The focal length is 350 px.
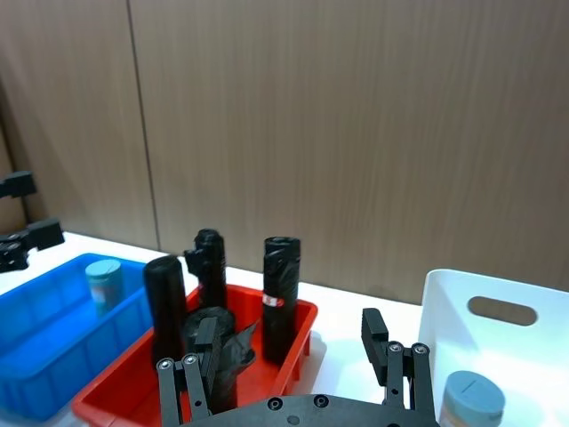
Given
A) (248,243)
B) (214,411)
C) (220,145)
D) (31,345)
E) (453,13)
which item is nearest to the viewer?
(214,411)

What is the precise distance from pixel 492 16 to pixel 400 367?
47.4 centimetres

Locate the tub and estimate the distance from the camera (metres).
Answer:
[105, 277], 0.507 metres

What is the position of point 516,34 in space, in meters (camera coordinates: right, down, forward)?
(0.285, -0.220, 0.424)

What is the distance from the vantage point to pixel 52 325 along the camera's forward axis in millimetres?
522

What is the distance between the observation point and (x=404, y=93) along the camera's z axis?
490 millimetres

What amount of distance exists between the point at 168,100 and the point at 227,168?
16.2cm

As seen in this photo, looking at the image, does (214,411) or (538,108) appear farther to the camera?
(538,108)

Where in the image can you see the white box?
(498,307)

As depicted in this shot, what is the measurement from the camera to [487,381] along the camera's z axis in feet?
1.063

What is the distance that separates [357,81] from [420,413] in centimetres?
47.4

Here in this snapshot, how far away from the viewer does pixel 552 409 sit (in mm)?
397

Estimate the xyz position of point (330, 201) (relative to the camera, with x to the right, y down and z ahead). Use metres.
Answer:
(0.079, -0.021, 0.583)

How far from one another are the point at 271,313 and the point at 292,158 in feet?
0.864

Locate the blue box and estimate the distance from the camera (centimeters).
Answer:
(49, 307), 52.7 centimeters

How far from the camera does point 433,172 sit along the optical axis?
20.09 inches

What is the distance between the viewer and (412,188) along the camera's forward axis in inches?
20.81

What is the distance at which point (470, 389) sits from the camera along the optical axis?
1.040 feet

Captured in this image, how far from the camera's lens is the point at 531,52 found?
16.69 inches

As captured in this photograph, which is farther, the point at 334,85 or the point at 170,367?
the point at 334,85
